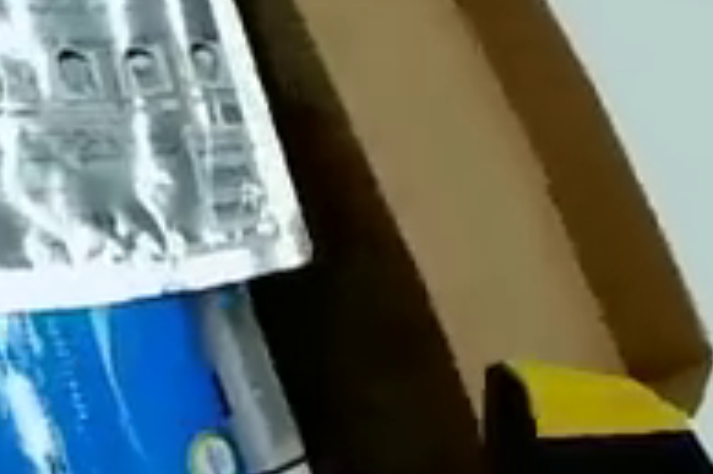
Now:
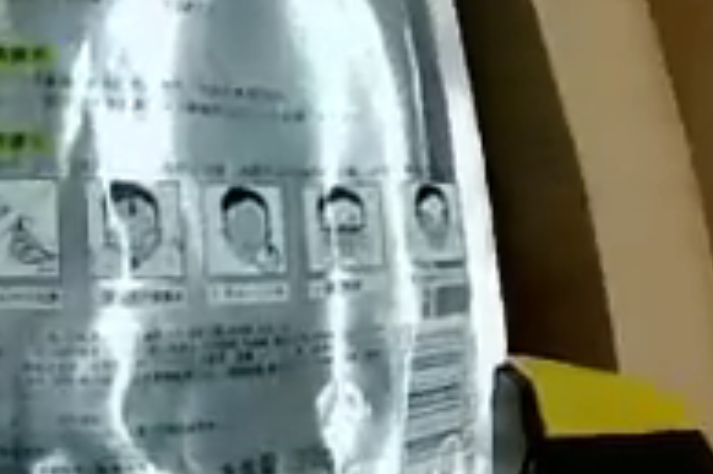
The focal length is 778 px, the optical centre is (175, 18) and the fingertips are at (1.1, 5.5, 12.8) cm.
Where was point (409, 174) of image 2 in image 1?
[185, 37]
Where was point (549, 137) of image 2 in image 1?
[286, 15]
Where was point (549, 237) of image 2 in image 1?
[300, 79]
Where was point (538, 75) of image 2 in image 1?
out of view
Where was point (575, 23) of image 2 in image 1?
out of view
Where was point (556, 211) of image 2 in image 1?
[302, 63]
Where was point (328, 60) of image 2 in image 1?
out of view
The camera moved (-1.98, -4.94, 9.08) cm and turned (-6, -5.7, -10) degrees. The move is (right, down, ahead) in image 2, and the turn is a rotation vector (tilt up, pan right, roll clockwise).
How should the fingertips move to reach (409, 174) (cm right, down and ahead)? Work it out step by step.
In image 1: (185, 37)
Lens distortion: small
With the camera's turn undone = (185, 37) rotated by (6, 5.7, 10) degrees = (266, -36)
Shift in y = -36 - 174 = -210 px
Pixels from centre = -36 - 18 = -54 px
Depth = (focal length × move down - pixels from centre × move ahead) / shift = (778 × (-4.94) - (-54) × 9.08) / (-210) = (-3843.32 - (-490.32)) / (-210) = -3353 / (-210) = 16.0 cm
Right of the camera ≈ 5.0 cm
Down from the camera ≈ 3.4 cm
From the fingertips = (right, down, depth) - fingertips = (5.0, 3.4, 16.0) - (1.1, 5.5, 12.8) = (3.9, -2.1, 3.2) cm
If I closed now, would that point be between the fingertips? no
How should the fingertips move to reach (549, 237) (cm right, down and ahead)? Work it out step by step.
In image 1: (300, 79)
Lens distortion: too large to triangulate
Depth by eye ≈ 14.7 cm
Right of the camera ≈ 7.9 cm
Down from the camera ≈ 4.6 cm
From the fingertips = (right, down, depth) - fingertips = (7.9, 4.6, 14.7) - (1.1, 5.5, 12.8) = (6.8, -0.9, 1.9) cm
If I closed now, would that point be between the fingertips? no
